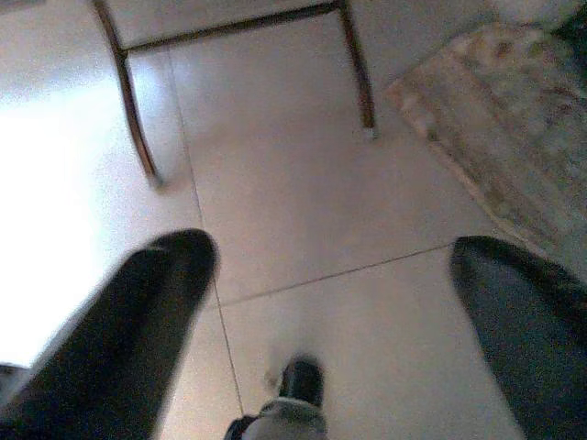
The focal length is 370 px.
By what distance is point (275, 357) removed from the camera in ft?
1.98

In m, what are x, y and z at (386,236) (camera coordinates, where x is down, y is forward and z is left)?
(0.037, 0.639, -0.160)

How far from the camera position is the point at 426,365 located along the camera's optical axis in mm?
592

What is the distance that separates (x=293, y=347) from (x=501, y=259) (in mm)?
566

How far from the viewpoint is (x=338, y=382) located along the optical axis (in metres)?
0.59

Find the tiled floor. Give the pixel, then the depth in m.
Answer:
(304, 182), 0.664 m

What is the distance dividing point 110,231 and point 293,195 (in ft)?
1.09

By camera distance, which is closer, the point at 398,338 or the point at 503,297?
the point at 503,297

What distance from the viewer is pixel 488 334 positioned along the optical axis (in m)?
0.09

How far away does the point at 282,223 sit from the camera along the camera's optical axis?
2.133 ft

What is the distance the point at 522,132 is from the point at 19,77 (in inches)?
38.16

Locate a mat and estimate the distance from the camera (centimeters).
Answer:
[494, 148], 66.3 centimeters

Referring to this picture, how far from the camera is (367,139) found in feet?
2.23

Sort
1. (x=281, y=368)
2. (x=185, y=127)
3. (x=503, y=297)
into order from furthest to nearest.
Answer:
(x=185, y=127) > (x=281, y=368) > (x=503, y=297)

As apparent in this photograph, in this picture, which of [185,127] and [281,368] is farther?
[185,127]

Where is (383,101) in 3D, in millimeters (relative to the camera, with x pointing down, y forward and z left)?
(-214, 695, -170)

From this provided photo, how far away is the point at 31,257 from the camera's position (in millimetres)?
658

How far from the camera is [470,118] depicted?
677 mm

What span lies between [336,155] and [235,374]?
1.347 feet
